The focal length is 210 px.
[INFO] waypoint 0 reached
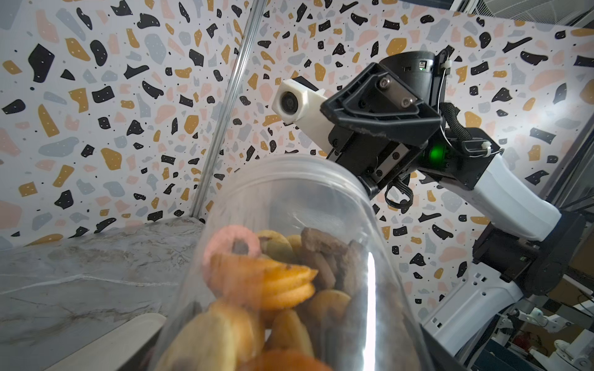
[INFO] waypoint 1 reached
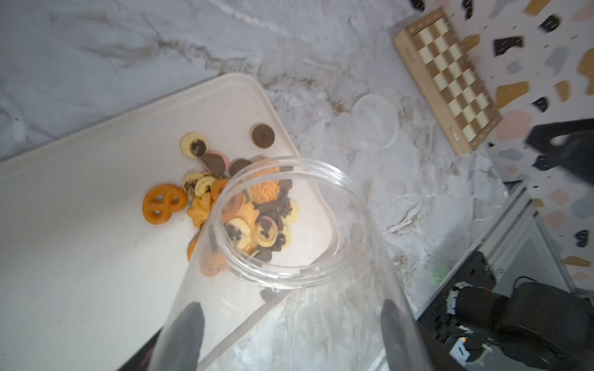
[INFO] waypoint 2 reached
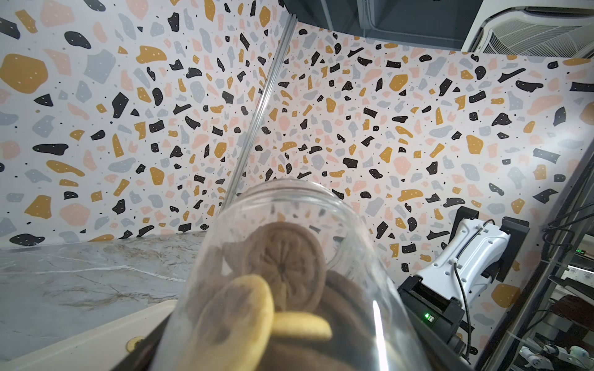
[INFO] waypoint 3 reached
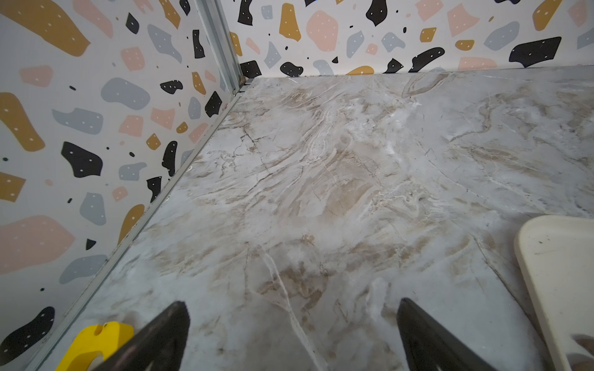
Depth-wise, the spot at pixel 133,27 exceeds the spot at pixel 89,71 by 3.7 cm.
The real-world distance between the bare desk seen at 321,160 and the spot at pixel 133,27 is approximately 30.4 cm.
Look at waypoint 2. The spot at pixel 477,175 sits 62.8 cm from the camera.
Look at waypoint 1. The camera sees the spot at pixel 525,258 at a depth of 42.8 cm.
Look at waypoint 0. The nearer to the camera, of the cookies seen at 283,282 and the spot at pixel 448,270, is the cookies seen at 283,282.
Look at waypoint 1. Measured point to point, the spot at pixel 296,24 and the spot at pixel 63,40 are 28.6 cm apart.
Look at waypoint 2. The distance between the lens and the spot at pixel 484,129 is 63.4 cm.
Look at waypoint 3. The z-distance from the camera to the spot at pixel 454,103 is 28.6 cm.
